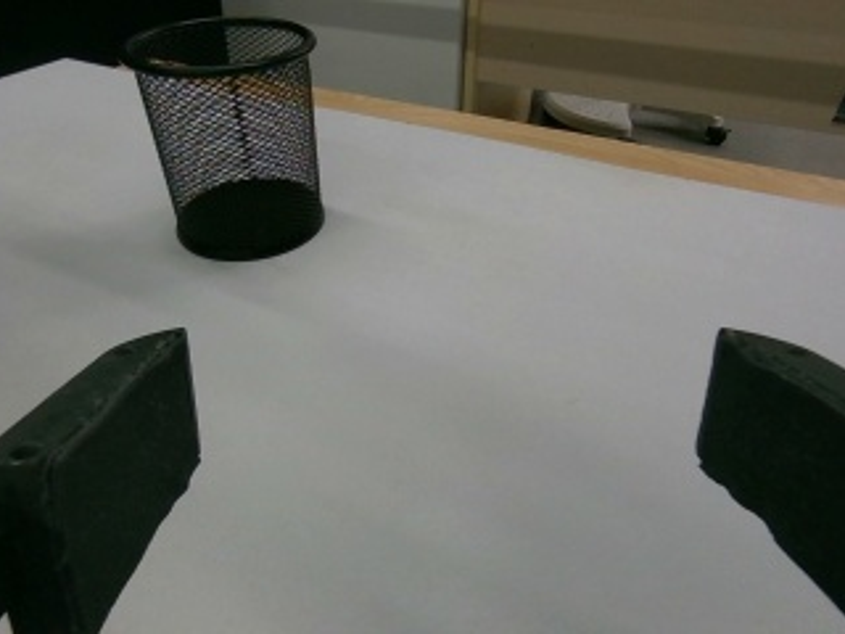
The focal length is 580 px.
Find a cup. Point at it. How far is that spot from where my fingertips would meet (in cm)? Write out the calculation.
Where the fingertips would meet: at (440, 349), depth: about 11.2 cm
Cup: at (233, 133), depth: about 25.9 cm
Forward = object depth - fingertip depth = 25.9 - 11.2 = 14.7 cm
Right of the fingertips: about -8.2 cm
Down from the fingertips: about -8.9 cm
Total distance = sqrt(forward^2 + right^2 + down^2) = sqrt(14.7^2 + (-8.2)^2 + (-8.9)^2) = 19.0 cm
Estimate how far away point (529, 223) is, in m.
0.326
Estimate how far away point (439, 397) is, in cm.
22.4
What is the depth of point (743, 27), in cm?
113.9
